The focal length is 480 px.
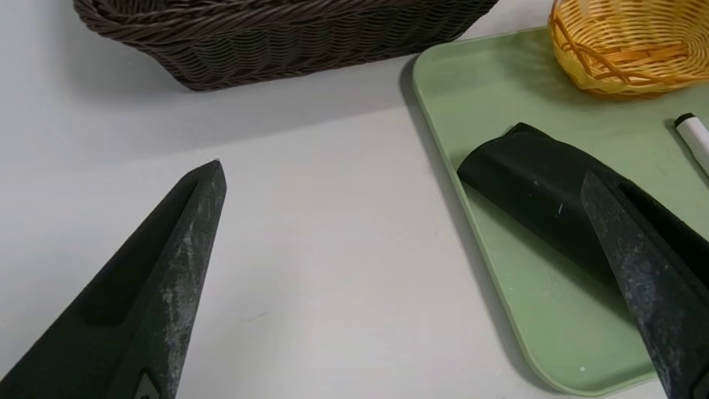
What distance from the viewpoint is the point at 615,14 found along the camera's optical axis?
0.39 metres

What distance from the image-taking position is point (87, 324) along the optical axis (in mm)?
76

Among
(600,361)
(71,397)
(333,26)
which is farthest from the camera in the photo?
(333,26)

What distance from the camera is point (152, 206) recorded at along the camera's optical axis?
12.57 inches

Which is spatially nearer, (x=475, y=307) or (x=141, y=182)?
(x=475, y=307)

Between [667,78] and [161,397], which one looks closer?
[161,397]

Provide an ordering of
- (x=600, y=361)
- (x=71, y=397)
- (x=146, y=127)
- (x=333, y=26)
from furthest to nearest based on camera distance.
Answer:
(x=146, y=127)
(x=333, y=26)
(x=600, y=361)
(x=71, y=397)

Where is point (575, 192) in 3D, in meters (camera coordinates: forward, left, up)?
(0.289, -0.134, 0.004)

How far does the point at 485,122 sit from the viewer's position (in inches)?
14.08

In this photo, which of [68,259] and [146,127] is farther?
[146,127]

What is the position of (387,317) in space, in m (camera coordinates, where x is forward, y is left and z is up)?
(0.292, -0.020, -0.071)

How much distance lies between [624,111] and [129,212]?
0.37 meters

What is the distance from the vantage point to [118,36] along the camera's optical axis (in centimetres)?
26.0

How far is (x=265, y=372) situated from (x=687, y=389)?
23.1cm

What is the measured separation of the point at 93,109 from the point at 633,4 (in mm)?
432

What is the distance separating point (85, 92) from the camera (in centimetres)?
35.9

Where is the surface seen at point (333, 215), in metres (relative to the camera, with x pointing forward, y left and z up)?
(0.321, 0.014, -0.011)

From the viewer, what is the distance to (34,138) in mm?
340

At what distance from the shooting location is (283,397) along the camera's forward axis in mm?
270

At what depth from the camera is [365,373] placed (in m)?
0.28

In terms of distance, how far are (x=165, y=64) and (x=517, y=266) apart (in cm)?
27.2

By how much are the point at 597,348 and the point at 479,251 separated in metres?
0.09

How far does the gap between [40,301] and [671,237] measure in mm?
322
